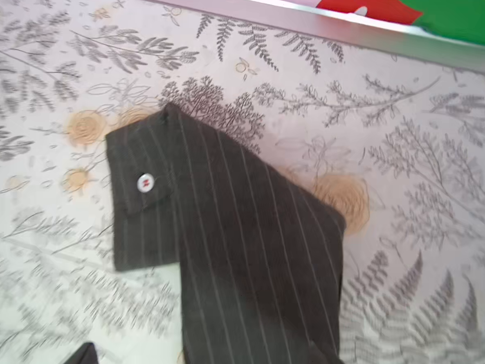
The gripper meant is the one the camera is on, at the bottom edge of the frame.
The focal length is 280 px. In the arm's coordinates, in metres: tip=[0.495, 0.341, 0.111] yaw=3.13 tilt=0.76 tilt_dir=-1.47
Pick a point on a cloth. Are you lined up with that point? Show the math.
Cloth: at (251, 236)
Where the gripper would land, going straight down: (210, 332)
Offset right in the image ≈ 0.024 m
Offset up in the image ≈ 0.049 m
Image right, in the arm's axes = (cos(yaw), sin(yaw)) = (cos(3.13), sin(3.13)) = (-1.000, 0.012)
Image up, in the arm's axes = (-sin(yaw), cos(yaw)) = (-0.012, -1.000)
Move = offset right * image right + offset up * image up = 0.024 * (-1.000, 0.012) + 0.049 * (-0.012, -1.000) = (-0.025, -0.049) m
New position = tip + move = (0.495, 0.341) + (-0.025, -0.049) = (0.470, 0.292) m
Length of the move = sqrt((-0.025)^2 + (-0.049)^2) = 0.055 m
Lined up (within 0.02 m)? 0.055 >= 0.02, so no
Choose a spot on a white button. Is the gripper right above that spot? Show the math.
White button: at (145, 183)
Where the gripper would land, going straight down: (210, 332)
Offset right in the image ≈ -0.045 m
Offset up in the image ≈ 0.086 m
Image right, in the arm's axes = (cos(yaw), sin(yaw)) = (cos(3.13), sin(3.13)) = (-1.000, 0.012)
Image up, in the arm's axes = (-sin(yaw), cos(yaw)) = (-0.012, -1.000)
Move = offset right * image right + offset up * image up = -0.045 * (-1.000, 0.012) + 0.086 * (-0.012, -1.000) = (0.044, -0.087) m
New position = tip + move = (0.495, 0.341) + (0.044, -0.087) = (0.539, 0.254) m
Length of the move = sqrt(0.044^2 + (-0.087)^2) = 0.097 m
Lined up (within 0.02 m)? 0.097 >= 0.02, so no
